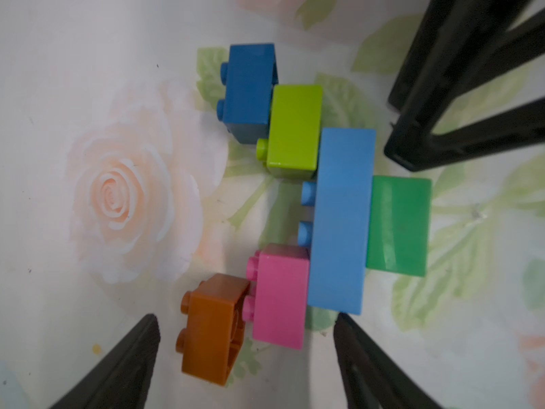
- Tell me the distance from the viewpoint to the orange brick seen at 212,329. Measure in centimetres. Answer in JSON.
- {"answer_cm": 10}
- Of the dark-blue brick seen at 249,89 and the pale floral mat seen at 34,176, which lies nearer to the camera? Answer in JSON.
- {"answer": "dark-blue brick"}
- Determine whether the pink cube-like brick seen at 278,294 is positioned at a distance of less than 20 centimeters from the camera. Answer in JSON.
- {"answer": true}
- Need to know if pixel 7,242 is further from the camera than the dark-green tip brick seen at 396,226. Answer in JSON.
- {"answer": true}
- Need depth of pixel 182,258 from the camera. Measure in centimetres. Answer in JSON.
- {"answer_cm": 13}
